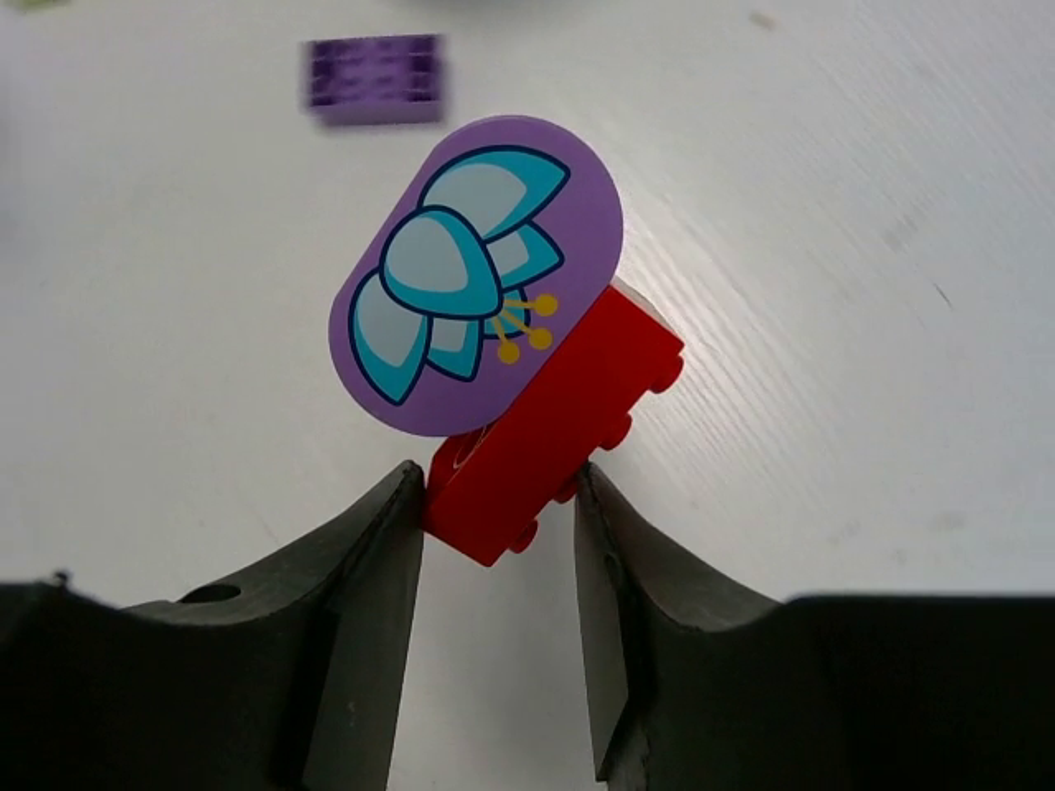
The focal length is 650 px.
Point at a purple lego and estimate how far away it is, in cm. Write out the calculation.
Position in the image: (365, 81)
Edge pixels: (308, 82), (440, 78)
Span in pixels = √((440 - 308)² + (82 - 78)²) = 132 px
Actual span ≈ 6.1 cm
Depth = focal length × actual span / span in pixels = 650 × 6.1 / 132 = 30.0 cm
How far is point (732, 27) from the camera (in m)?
0.288
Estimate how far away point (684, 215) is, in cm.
28.9
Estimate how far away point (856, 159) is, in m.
0.282
